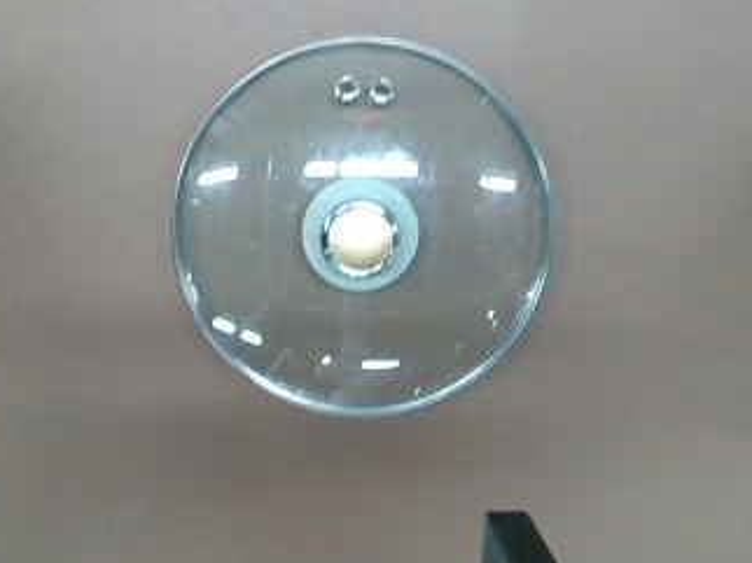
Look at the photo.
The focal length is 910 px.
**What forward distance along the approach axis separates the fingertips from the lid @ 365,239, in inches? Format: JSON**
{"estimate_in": 13.9}

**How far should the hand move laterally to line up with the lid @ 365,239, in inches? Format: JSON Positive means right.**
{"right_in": 2.4}

